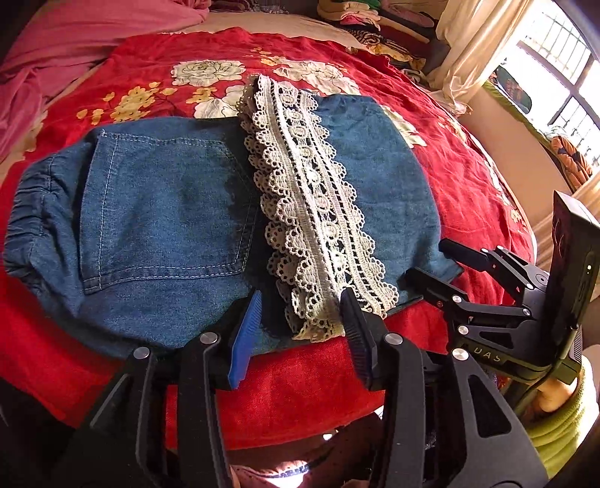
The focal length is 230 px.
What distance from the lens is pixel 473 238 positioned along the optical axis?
0.685ft

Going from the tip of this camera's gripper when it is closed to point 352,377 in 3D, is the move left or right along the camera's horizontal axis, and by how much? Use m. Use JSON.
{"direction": "right", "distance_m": 0.035}

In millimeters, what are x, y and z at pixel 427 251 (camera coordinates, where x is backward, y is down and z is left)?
(-172, 10, -107)

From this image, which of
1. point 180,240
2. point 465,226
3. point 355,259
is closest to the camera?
point 180,240

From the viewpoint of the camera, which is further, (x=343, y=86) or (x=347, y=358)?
(x=343, y=86)

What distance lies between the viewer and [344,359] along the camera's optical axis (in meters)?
0.132

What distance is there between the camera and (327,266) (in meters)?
0.123

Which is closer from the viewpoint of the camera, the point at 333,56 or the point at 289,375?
the point at 289,375

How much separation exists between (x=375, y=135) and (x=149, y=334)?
23.9 cm

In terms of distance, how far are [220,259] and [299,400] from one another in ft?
0.322

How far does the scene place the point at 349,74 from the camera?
0.370m

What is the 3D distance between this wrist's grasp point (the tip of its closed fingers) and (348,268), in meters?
0.035

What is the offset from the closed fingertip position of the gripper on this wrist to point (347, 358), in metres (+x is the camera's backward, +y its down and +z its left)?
(-0.002, 0.042, -0.031)

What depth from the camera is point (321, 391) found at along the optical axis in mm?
122

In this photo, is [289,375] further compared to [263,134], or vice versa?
[263,134]

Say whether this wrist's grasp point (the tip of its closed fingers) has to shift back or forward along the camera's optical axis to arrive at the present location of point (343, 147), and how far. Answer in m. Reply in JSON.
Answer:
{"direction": "forward", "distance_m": 0.048}

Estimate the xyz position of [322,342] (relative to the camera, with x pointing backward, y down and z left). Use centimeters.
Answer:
(-13.3, 6.4, -1.4)

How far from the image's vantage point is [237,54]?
318mm

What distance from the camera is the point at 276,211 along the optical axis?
0.131 m

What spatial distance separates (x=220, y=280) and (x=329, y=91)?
0.308 m

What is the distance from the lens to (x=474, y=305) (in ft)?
0.381

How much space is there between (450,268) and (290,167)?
163 mm

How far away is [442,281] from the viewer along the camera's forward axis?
0.466ft

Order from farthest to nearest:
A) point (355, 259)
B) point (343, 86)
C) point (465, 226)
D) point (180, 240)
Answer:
point (343, 86), point (465, 226), point (355, 259), point (180, 240)

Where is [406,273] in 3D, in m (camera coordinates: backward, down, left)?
(-0.160, 0.026, -0.081)

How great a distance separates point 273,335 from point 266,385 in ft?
0.111

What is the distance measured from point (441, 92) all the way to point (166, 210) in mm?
1694
